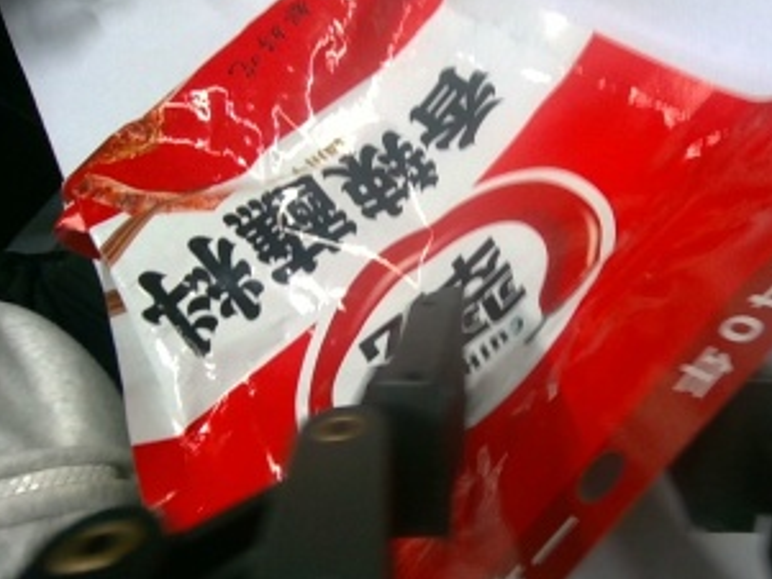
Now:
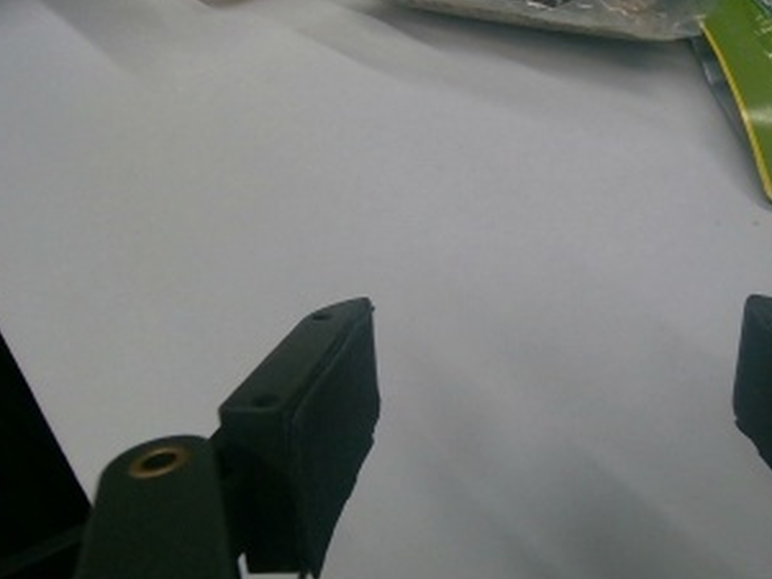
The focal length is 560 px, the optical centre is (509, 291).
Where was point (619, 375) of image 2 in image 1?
hidden
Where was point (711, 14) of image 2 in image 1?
out of view
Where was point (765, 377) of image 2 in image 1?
on the gripper
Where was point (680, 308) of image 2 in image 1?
out of view
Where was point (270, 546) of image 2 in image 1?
on the gripper
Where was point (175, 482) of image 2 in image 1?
on the gripper
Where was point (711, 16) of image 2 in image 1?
out of view
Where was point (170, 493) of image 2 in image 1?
on the gripper
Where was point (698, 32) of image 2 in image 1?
out of view
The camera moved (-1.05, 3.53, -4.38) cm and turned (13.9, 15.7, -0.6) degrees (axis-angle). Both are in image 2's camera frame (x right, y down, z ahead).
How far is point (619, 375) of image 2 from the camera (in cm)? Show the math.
In image 1: hidden, so can't triangulate
Depth by eye ≈ 14.9 cm
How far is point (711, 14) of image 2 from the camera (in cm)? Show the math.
In image 1: out of view, so can't triangulate
Depth by eye ≈ 21.2 cm
